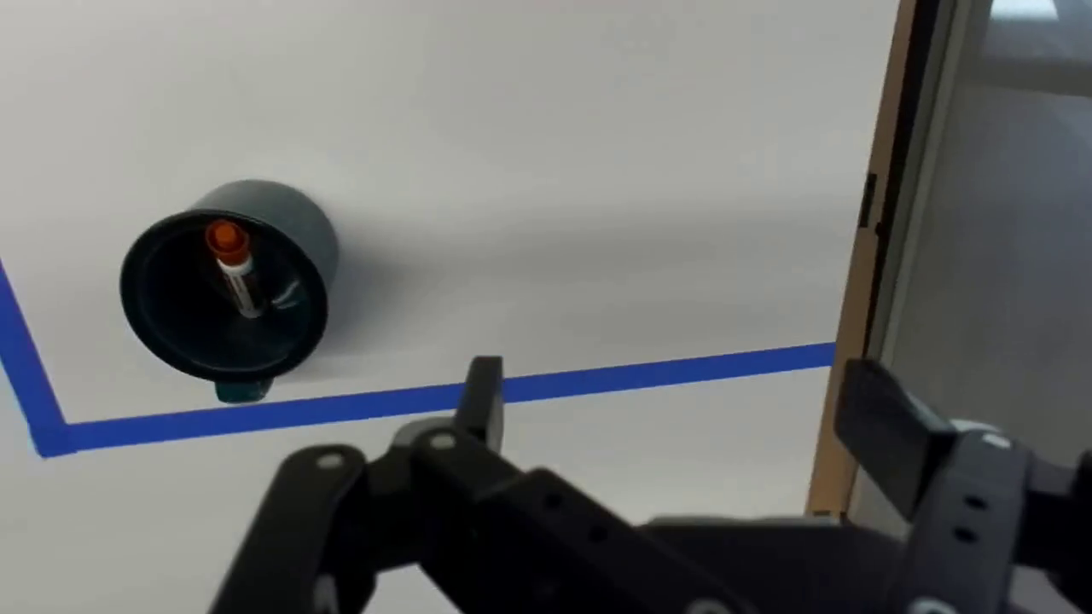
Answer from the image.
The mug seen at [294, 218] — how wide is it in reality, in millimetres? roughly 129 millimetres
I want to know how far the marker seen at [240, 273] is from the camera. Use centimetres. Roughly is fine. roughly 35 centimetres
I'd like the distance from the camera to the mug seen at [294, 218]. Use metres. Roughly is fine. roughly 0.37 metres
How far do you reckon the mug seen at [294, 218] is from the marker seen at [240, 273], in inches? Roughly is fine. roughly 2 inches
